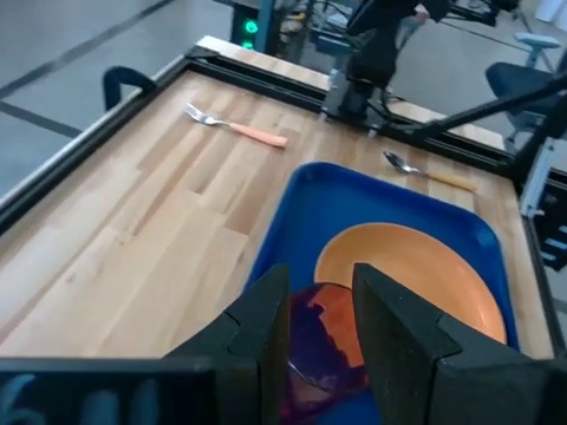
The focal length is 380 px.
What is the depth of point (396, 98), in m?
0.926
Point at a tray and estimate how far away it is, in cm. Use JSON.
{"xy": [333, 200], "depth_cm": 64.3}
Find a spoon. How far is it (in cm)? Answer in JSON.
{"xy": [462, 183], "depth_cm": 75.5}
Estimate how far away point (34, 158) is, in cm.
177.9
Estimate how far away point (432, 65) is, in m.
3.109
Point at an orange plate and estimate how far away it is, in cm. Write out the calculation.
Location: (404, 253)
Endpoints: (327, 243), (493, 297)
Span in the image = sqrt((493 - 327)^2 + (297 - 243)^2) = 175 px
Physical span: about 23.9 cm
Depth = focal length * physical span / span in the image = 380 * 23.9 / 175 = 51.9 cm
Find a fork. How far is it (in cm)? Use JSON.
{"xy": [277, 141], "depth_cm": 71.4}
